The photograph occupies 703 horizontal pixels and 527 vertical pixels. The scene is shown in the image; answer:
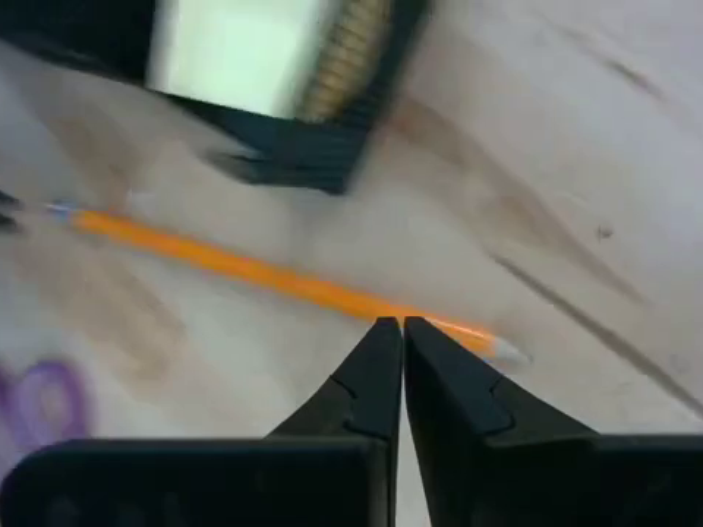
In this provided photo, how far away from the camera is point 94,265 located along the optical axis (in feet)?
0.623

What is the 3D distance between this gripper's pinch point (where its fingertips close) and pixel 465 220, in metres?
0.042

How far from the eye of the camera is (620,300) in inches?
4.68

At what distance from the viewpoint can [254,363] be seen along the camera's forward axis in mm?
166

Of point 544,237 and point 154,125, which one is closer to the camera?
point 544,237

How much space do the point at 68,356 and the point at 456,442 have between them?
0.191m

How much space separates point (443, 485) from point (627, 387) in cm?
7.3

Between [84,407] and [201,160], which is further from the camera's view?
[84,407]

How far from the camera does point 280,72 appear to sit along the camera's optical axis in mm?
141

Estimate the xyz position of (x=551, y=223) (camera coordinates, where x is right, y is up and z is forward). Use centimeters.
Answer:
(5.2, 1.1, 12.3)

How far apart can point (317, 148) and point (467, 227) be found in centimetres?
4.8

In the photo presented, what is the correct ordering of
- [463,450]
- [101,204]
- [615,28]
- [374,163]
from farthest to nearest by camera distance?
1. [101,204]
2. [374,163]
3. [615,28]
4. [463,450]

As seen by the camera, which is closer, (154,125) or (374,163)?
(374,163)

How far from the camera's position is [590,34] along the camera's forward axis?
11.4 centimetres

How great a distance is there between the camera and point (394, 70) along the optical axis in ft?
0.423

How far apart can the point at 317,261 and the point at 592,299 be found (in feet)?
0.261

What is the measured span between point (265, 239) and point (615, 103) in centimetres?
10.7

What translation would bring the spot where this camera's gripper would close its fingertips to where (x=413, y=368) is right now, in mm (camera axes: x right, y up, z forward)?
(-2, -1, -21)

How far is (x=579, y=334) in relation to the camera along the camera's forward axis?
12.4cm

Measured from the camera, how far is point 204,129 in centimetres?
16.2

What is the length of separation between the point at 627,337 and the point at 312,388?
9.4cm

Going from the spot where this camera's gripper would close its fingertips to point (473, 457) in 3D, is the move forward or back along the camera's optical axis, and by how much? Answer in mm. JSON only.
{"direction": "back", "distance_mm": 49}

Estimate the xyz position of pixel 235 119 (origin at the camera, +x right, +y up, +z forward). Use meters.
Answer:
(-0.037, 0.046, 0.152)

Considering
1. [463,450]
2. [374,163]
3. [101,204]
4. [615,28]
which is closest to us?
[463,450]

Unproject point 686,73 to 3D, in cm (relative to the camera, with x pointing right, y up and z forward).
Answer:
(7.8, 4.4, 10.7)

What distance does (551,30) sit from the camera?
117 mm

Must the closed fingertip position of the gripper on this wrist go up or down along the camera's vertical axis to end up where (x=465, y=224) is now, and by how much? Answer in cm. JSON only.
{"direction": "up", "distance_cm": 2.9}
